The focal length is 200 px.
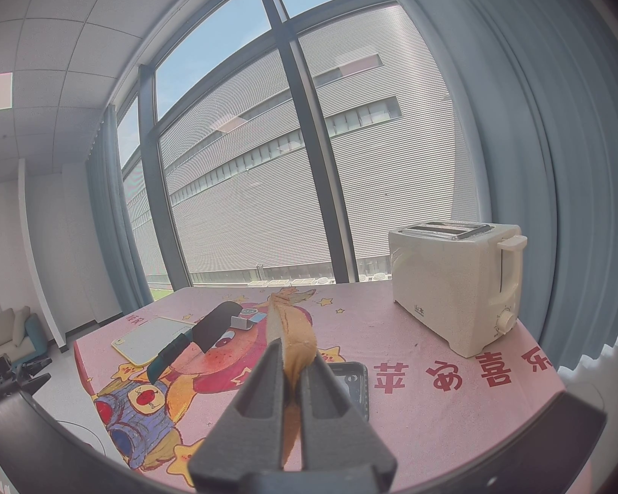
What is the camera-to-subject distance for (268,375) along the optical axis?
63 mm

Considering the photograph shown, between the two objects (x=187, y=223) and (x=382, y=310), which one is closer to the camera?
(x=382, y=310)

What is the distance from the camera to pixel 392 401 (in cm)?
18.1

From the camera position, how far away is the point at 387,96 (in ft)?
1.959

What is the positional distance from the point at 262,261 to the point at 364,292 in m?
0.711

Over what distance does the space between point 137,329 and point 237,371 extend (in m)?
0.376

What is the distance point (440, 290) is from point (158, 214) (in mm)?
1661

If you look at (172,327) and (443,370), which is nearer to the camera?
(443,370)

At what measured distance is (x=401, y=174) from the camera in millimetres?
685

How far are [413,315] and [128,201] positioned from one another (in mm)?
2478

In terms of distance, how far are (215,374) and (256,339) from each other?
10.5cm

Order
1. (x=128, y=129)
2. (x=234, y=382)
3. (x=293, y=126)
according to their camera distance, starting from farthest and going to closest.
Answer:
(x=128, y=129) → (x=293, y=126) → (x=234, y=382)

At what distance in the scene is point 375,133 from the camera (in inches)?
26.30

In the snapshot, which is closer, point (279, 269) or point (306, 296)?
point (306, 296)

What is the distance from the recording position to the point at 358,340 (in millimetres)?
304

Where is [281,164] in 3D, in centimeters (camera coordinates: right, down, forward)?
(-12.3, -37.8, 84.1)

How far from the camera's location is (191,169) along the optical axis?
1.083m

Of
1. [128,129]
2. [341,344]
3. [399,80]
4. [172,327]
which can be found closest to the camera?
[341,344]

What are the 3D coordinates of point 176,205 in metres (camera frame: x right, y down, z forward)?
(-0.982, -0.307, 1.251)

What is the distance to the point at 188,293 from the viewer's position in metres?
0.639

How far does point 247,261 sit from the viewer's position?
1.103 m

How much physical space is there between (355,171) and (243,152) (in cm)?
56.5

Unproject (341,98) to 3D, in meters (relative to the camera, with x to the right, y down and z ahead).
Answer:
(0.139, -0.592, 0.663)
